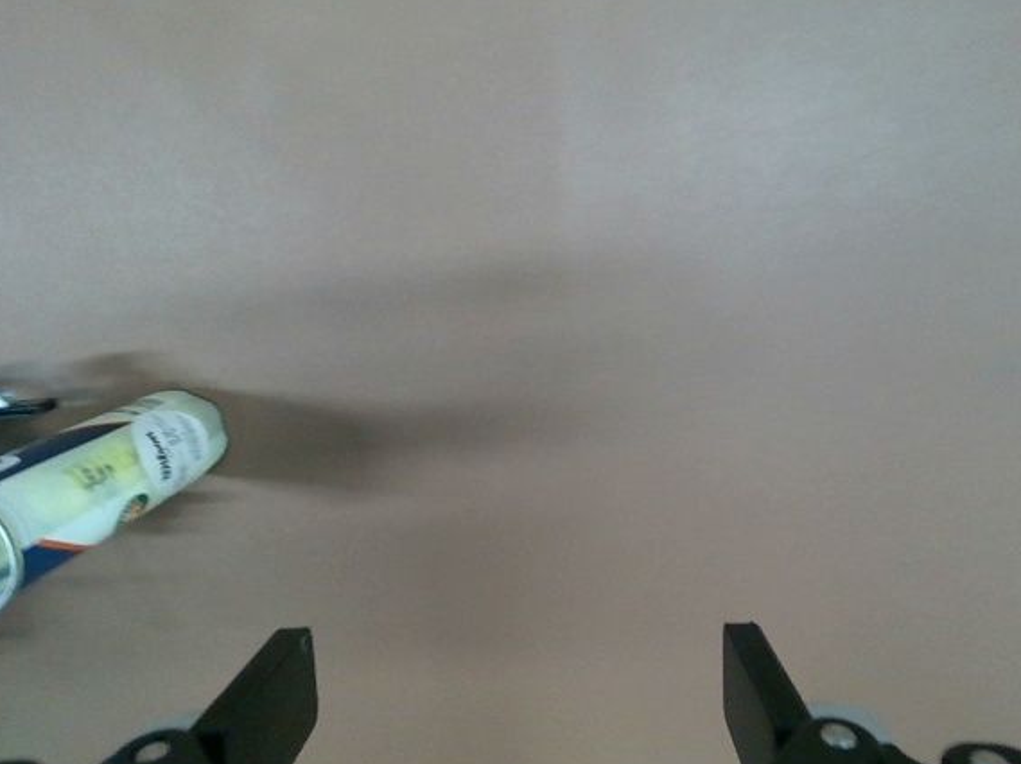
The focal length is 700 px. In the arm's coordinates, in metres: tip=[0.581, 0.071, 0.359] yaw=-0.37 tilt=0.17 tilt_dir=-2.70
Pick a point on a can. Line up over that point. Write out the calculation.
Can: at (65, 490)
Going straight down, the gripper lands at: (603, 349)
Offset right in the image ≈ -0.300 m
Offset up in the image ≈ -0.052 m
Image right, in the arm's axes = (cos(yaw), sin(yaw)) = (cos(-0.37), sin(-0.37)) = (0.932, -0.362)
Image up, in the arm's axes = (-sin(yaw), cos(yaw)) = (0.362, 0.932)
Move = offset right × image right + offset up × image up = -0.300 × (0.932, -0.362) + (-0.052) × (0.362, 0.932) = (-0.298, 0.060) m
New position = tip + move = (0.581, 0.071) + (-0.298, 0.060) = (0.283, 0.131) m
Length of the move = √((-0.298)² + 0.060²) = 0.304 m
Already lined up (within 0.02 m)? 0.304 ≥ 0.02, so no
